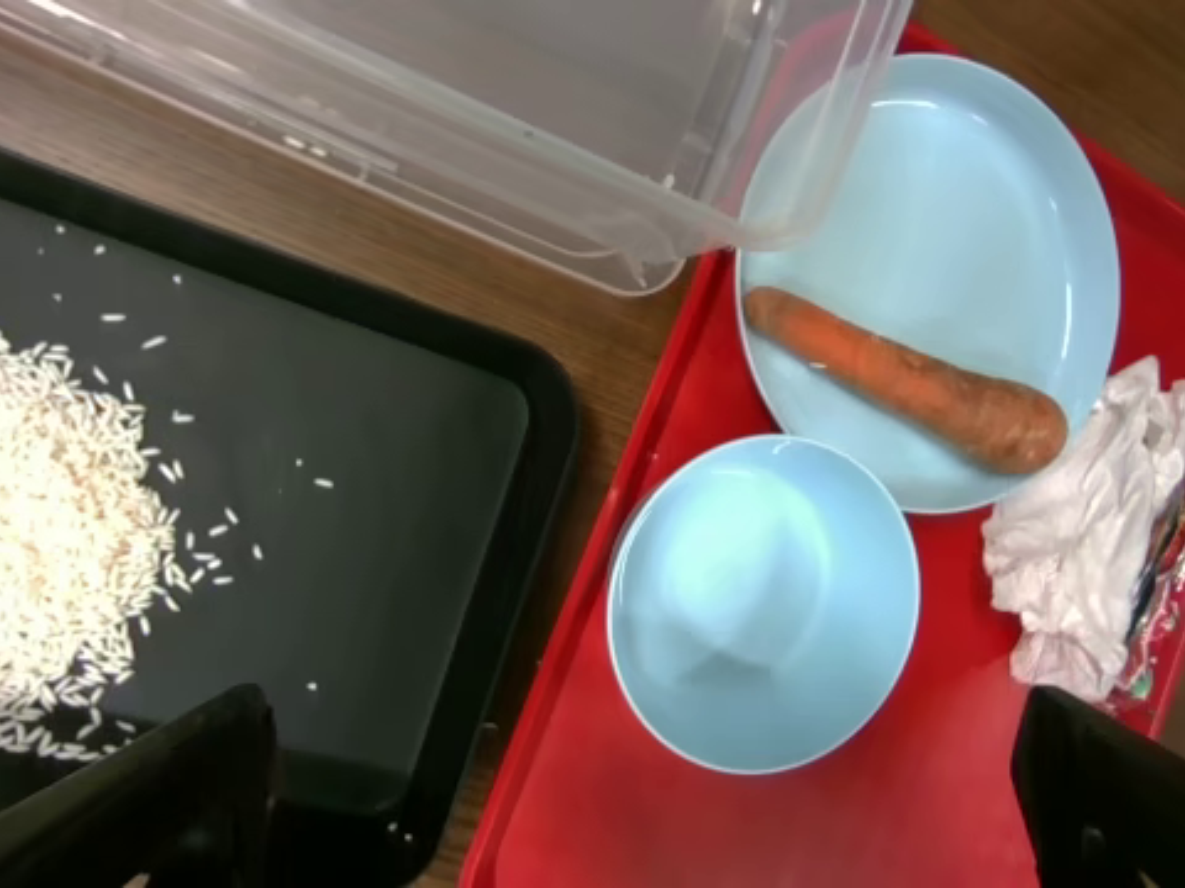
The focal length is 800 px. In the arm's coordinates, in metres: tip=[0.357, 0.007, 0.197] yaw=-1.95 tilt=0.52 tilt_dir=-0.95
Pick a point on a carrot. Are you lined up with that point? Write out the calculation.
Carrot: pixel (988, 415)
Going straight down, the gripper lands at: (484, 525)
Gap right in the image ≈ 0.192 m
Gap up in the image ≈ 0.041 m
Image right, in the arm's axes = (cos(yaw), sin(yaw)) = (cos(-1.95), sin(-1.95)) = (-0.370, -0.929)
Image up, in the arm's axes = (-sin(yaw), cos(yaw)) = (0.929, -0.370)
Move = gap right * image right + gap up * image up = 0.192 * (-0.370, -0.929) + 0.041 * (0.929, -0.370) = (-0.033, -0.194) m
Goal = tip + move = (0.357, 0.007) + (-0.033, -0.194) = (0.324, -0.187) m
Distance to move = sqrt((-0.033)^2 + (-0.194)^2) = 0.197 m
Lined up (within 0.02 m)? 0.197 >= 0.02, so no
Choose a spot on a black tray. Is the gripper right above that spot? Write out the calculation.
Black tray: pixel (324, 373)
Going straight down, the gripper lands at: (484, 525)
Gap right in the image ≈ -0.054 m
Gap up in the image ≈ 0.054 m
Image right, in the arm's axes = (cos(yaw), sin(yaw)) = (cos(-1.95), sin(-1.95)) = (-0.370, -0.929)
Image up, in the arm's axes = (-sin(yaw), cos(yaw)) = (0.929, -0.370)
Move = gap right * image right + gap up * image up = -0.054 * (-0.370, -0.929) + 0.054 * (0.929, -0.370) = (0.070, 0.030) m
Goal = tip + move = (0.357, 0.007) + (0.070, 0.030) = (0.427, 0.037) m
Distance to move = sqrt(0.070^2 + 0.030^2) = 0.076 m
Lined up (within 0.02 m)? 0.076 >= 0.02, so no
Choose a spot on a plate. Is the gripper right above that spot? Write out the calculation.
Plate: pixel (956, 257)
Going straight down, the gripper lands at: (484, 525)
Gap right in the image ≈ 0.201 m
Gap up in the image ≈ 0.110 m
Image right, in the arm's axes = (cos(yaw), sin(yaw)) = (cos(-1.95), sin(-1.95)) = (-0.370, -0.929)
Image up, in the arm's axes = (-sin(yaw), cos(yaw)) = (0.929, -0.370)
Move = gap right * image right + gap up * image up = 0.201 * (-0.370, -0.929) + 0.110 * (0.929, -0.370) = (0.028, -0.227) m
Goal = tip + move = (0.357, 0.007) + (0.028, -0.227) = (0.385, -0.220) m
Distance to move = sqrt(0.028^2 + (-0.227)^2) = 0.229 m
Lined up (within 0.02 m)? 0.229 >= 0.02, so no
